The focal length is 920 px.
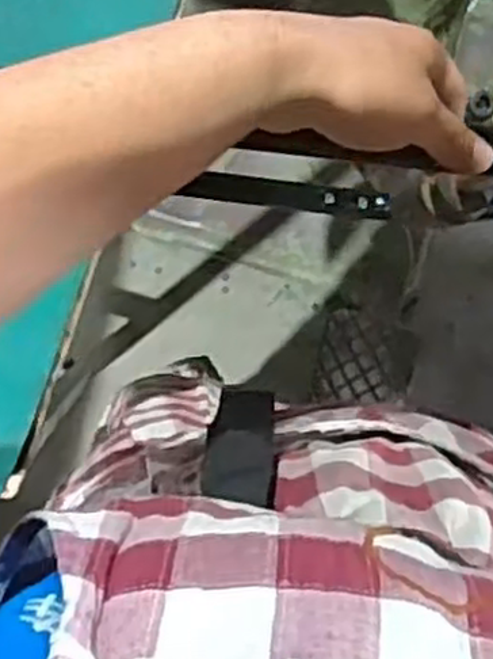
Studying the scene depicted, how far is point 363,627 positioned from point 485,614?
1.58 inches

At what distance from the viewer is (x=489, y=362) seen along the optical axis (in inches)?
56.52

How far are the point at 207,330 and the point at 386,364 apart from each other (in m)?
0.280

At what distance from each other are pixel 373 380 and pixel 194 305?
294 millimetres

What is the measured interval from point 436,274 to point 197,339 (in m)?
0.381

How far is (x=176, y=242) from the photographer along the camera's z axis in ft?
4.479

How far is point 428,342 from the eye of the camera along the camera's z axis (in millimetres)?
1415

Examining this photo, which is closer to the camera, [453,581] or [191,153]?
[453,581]

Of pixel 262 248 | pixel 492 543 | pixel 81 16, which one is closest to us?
pixel 492 543

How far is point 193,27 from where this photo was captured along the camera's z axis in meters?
0.340

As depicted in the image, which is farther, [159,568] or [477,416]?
[477,416]

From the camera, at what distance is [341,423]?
471 millimetres

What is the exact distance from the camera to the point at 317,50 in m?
0.353

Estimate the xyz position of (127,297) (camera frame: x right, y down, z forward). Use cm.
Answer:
(-17.9, -5.0, 142.1)

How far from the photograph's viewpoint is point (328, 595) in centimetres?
23.6

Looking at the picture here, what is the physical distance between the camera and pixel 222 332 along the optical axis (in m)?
1.407

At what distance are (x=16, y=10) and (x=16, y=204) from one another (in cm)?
33.9

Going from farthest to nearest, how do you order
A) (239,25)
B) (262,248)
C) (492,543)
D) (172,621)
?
(262,248), (492,543), (239,25), (172,621)

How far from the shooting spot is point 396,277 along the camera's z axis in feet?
4.176

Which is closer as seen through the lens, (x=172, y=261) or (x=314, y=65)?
(x=314, y=65)

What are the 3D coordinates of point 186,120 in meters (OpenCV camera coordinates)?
(-0.022, -0.076, 0.331)

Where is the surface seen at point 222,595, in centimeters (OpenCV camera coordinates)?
(-0.5, 6.4, 23.5)

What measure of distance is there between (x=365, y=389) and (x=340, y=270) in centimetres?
18.6
